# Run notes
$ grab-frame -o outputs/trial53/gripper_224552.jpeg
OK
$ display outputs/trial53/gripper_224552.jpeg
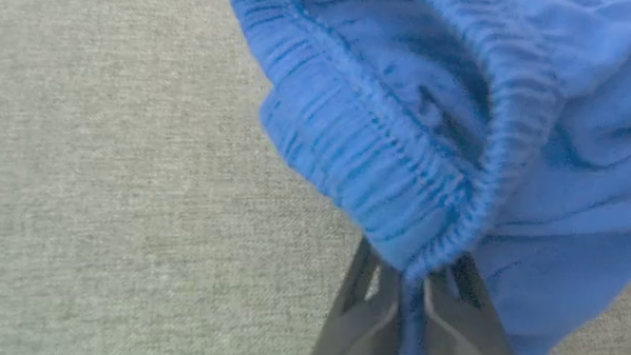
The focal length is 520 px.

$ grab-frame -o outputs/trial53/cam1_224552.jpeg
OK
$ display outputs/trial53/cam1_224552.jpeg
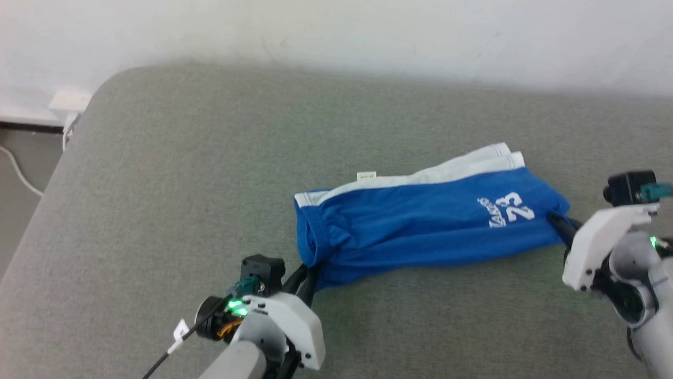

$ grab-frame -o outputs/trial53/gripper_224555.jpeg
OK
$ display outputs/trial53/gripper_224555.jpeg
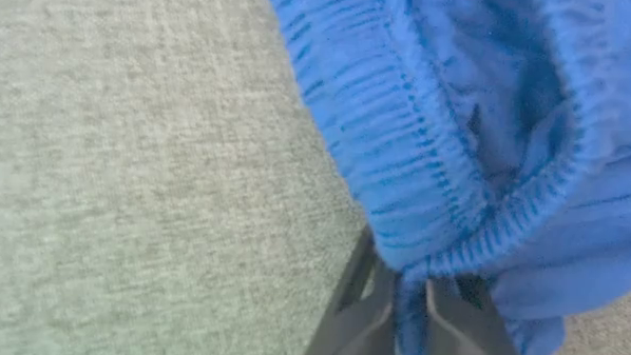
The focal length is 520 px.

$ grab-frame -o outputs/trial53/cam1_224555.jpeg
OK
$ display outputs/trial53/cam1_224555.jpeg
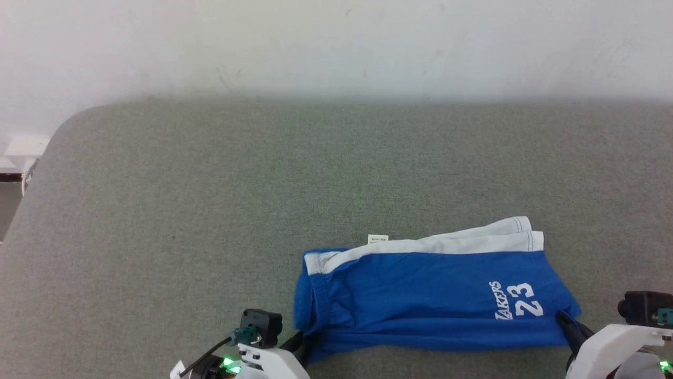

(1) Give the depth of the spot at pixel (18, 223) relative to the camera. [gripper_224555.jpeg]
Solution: The camera sees the spot at pixel (18, 223) at a depth of 0.10 m.
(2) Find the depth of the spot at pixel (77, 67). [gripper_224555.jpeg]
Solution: The distance from the camera to the spot at pixel (77, 67) is 0.11 m.
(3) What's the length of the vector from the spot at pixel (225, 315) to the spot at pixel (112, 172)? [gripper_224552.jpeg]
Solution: The estimated distance from the spot at pixel (112, 172) to the spot at pixel (225, 315) is 0.05 m.
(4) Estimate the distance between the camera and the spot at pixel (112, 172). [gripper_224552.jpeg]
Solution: From the lens, the spot at pixel (112, 172) is about 0.16 m away.
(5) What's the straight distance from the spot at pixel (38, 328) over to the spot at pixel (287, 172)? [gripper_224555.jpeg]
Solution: Straight-line distance, the spot at pixel (38, 328) to the spot at pixel (287, 172): 0.05 m.
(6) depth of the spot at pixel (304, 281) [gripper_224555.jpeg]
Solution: The spot at pixel (304, 281) has a depth from the camera of 0.10 m.
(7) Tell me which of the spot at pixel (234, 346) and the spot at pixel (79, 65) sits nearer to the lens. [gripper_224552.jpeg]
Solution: Measured from the camera, the closer of the spot at pixel (234, 346) and the spot at pixel (79, 65) is the spot at pixel (234, 346).
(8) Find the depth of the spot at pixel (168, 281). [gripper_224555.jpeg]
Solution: The spot at pixel (168, 281) has a depth from the camera of 0.10 m.
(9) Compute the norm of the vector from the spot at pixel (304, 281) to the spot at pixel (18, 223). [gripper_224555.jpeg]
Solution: The vector from the spot at pixel (304, 281) to the spot at pixel (18, 223) has a length of 0.05 m.
